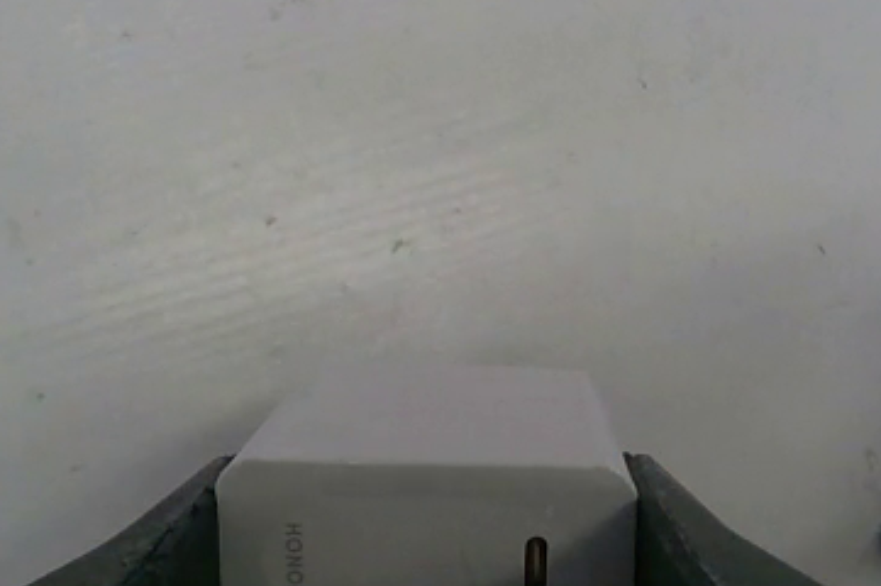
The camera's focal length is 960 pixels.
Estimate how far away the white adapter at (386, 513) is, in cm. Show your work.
Physical size ≈ 5.3 cm
Opposite edges: (217, 510), (635, 518)
Size in pixels = √((635 − 217)² + (518 − 510)²) = 418 px
Distance from the camera = focal length × physical size ÷ size in pixels = 960 × 5.3 ÷ 418 = 12.2 cm
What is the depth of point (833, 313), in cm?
28.7
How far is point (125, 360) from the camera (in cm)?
21.3
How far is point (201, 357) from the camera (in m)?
0.219
